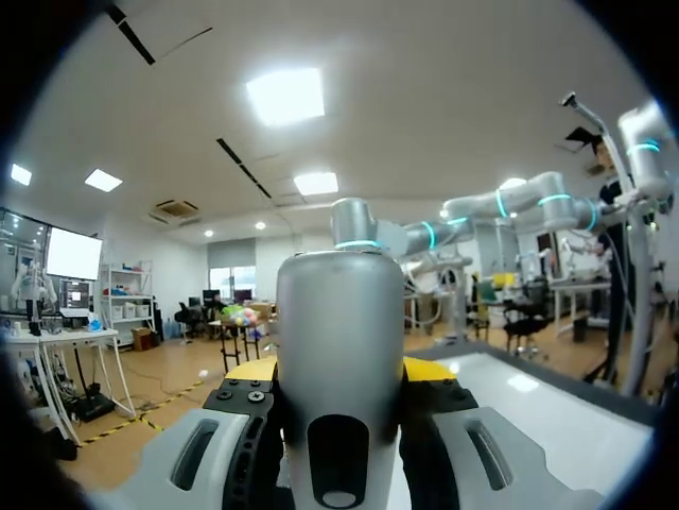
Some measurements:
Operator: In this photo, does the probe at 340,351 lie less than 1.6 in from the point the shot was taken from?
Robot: no
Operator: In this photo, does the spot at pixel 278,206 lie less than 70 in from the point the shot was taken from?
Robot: no
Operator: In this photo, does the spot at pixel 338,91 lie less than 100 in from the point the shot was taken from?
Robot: yes
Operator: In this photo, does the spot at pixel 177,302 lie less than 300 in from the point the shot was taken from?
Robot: yes
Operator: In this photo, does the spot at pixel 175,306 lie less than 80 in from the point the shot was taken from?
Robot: no
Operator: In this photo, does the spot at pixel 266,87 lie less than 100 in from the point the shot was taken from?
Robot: yes
